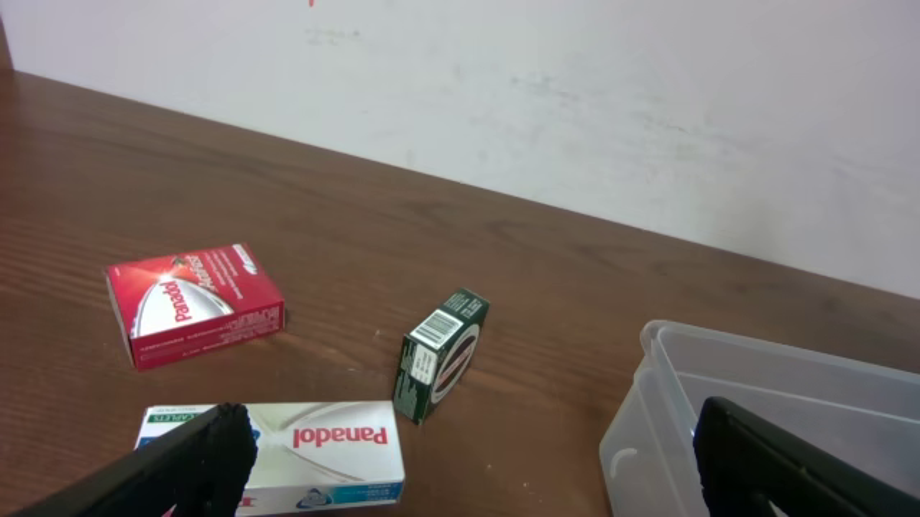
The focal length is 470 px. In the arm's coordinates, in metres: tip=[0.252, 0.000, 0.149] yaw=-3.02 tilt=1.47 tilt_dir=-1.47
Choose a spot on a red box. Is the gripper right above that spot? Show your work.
Red box: pixel (196, 300)
Spot straight below the gripper: below the image
Error right in the image ≈ -0.136 m
Error up in the image ≈ 0.168 m
Image right, in the arm's axes = (cos(yaw), sin(yaw)) = (cos(-3.02), sin(-3.02)) = (-0.993, -0.121)
Image up, in the arm's axes = (-sin(yaw), cos(yaw)) = (0.121, -0.993)
Move = error right * image right + error up * image up = -0.136 * (-0.993, -0.121) + 0.168 * (0.121, -0.993) = (0.155, -0.150) m
New position = tip + move = (0.252, 0.000) + (0.155, -0.150) = (0.407, -0.150) m
Length of the move = sqrt(0.155^2 + (-0.150)^2) = 0.216 m
Lined up (within 0.02 m)? 0.216 >= 0.02, so no
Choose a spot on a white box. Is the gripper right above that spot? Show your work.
White box: pixel (327, 443)
Spot straight below the gripper: below the image
Error right in the image ≈ -0.034 m
Error up in the image ≈ 0.087 m
Image right, in the arm's axes = (cos(yaw), sin(yaw)) = (cos(-3.02), sin(-3.02)) = (-0.993, -0.121)
Image up, in the arm's axes = (-sin(yaw), cos(yaw)) = (0.121, -0.993)
Move = error right * image right + error up * image up = -0.034 * (-0.993, -0.121) + 0.087 * (0.121, -0.993) = (0.044, -0.082) m
New position = tip + move = (0.252, 0.000) + (0.044, -0.082) = (0.296, -0.082) m
Length of the move = sqrt(0.044^2 + (-0.082)^2) = 0.093 m
Lined up (within 0.02 m)? 0.093 >= 0.02, so no
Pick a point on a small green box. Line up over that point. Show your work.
Small green box: pixel (439, 345)
Spot straight below the gripper: below the image
Error right in the image ≈ 0.013 m
Error up in the image ≈ 0.132 m
Image right, in the arm's axes = (cos(yaw), sin(yaw)) = (cos(-3.02), sin(-3.02)) = (-0.993, -0.121)
Image up, in the arm's axes = (-sin(yaw), cos(yaw)) = (0.121, -0.993)
Move = error right * image right + error up * image up = 0.013 * (-0.993, -0.121) + 0.132 * (0.121, -0.993) = (0.003, -0.133) m
New position = tip + move = (0.252, 0.000) + (0.003, -0.133) = (0.255, -0.133) m
Length of the move = sqrt(0.003^2 + (-0.133)^2) = 0.133 m
Lined up before moving (within 0.02 m)? 0.133 >= 0.02, so no
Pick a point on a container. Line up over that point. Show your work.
Container: pixel (841, 401)
Spot straight below the gripper: below the image
Error right in the image ≈ 0.262 m
Error up in the image ≈ 0.132 m
Image right, in the arm's axes = (cos(yaw), sin(yaw)) = (cos(-3.02), sin(-3.02)) = (-0.993, -0.121)
Image up, in the arm's axes = (-sin(yaw), cos(yaw)) = (0.121, -0.993)
Move = error right * image right + error up * image up = 0.262 * (-0.993, -0.121) + 0.132 * (0.121, -0.993) = (-0.244, -0.163) m
New position = tip + move = (0.252, 0.000) + (-0.244, -0.163) = (0.008, -0.163) m
Length of the move = sqrt((-0.244)^2 + (-0.163)^2) = 0.293 m
Lined up before moving (within 0.02 m)? 0.293 >= 0.02, so no
